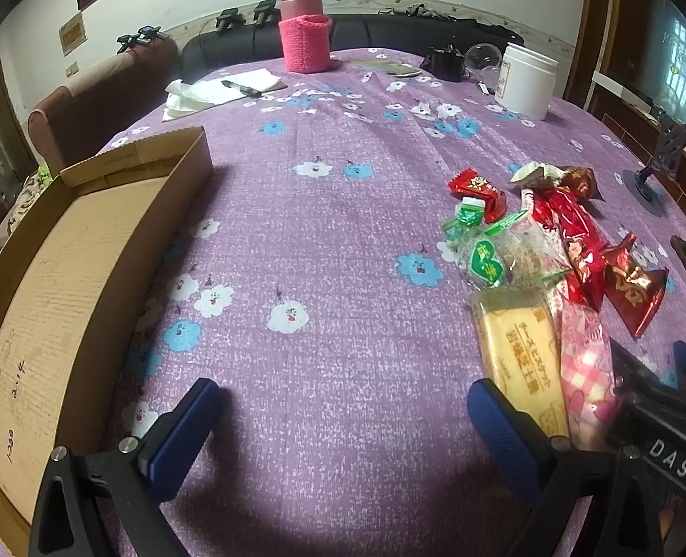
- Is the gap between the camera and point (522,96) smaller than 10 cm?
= no
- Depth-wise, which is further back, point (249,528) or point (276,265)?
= point (276,265)
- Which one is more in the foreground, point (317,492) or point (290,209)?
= point (317,492)
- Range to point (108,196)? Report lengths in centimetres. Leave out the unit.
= 20.0
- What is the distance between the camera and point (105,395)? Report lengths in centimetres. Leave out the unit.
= 9.3
